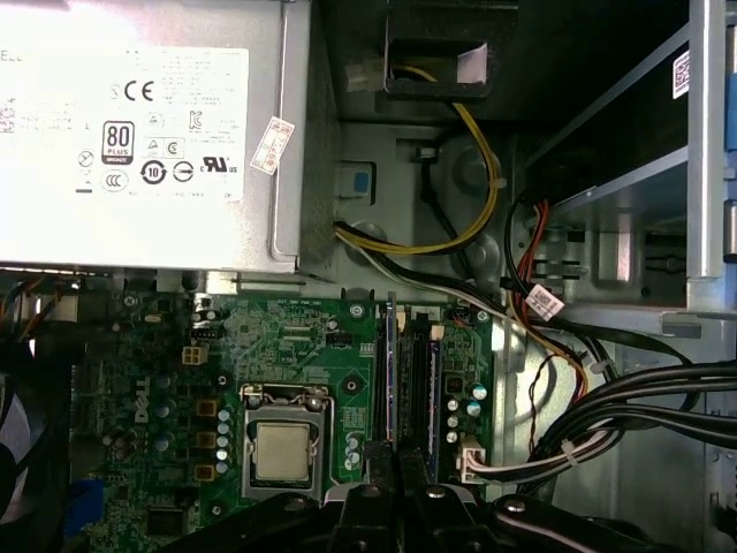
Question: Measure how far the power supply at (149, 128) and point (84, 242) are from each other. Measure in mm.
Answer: Roughly 36mm.

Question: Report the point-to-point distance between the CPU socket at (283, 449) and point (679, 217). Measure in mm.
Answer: Roughly 237mm.

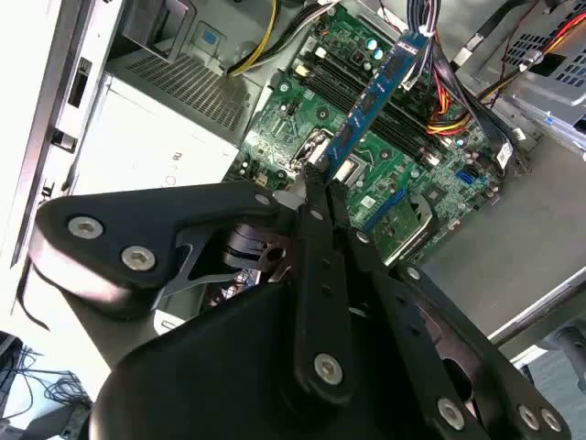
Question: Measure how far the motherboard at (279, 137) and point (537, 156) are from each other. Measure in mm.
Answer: Roughly 249mm.

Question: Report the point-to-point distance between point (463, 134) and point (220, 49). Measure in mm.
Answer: Roughly 238mm.

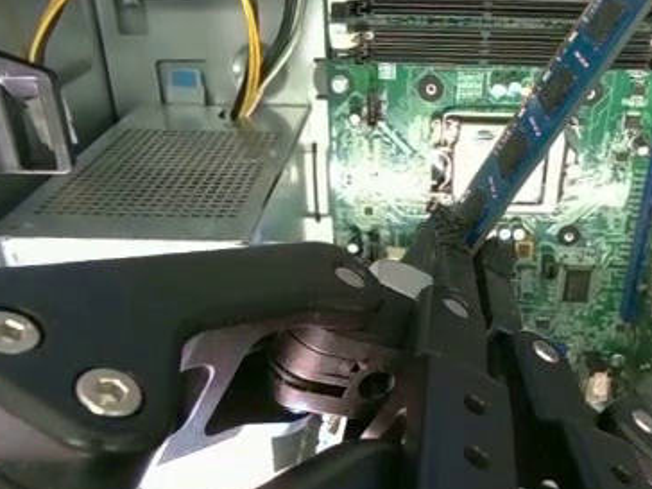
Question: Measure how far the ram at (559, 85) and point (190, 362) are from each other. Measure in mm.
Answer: Roughly 102mm.

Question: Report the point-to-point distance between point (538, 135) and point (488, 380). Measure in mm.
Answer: Roughly 74mm.

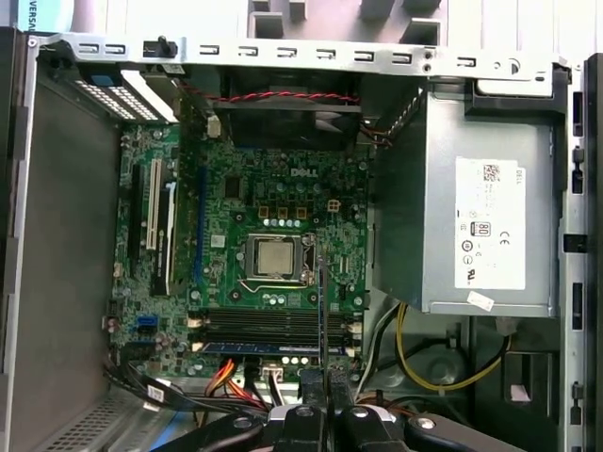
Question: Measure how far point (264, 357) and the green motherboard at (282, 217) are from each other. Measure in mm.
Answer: Roughly 133mm.

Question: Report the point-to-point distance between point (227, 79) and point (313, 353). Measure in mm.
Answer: Roughly 242mm.

